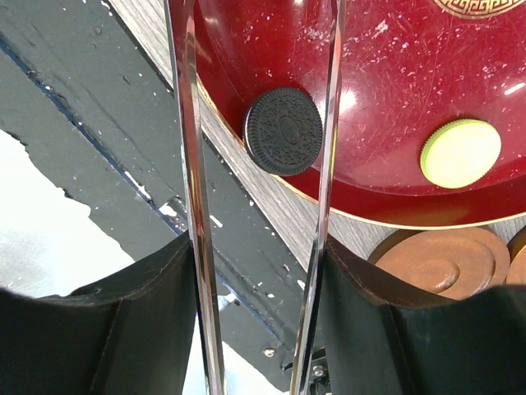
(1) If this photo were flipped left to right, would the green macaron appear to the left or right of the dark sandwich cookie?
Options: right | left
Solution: left
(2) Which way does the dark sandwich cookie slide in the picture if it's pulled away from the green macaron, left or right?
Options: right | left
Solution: left
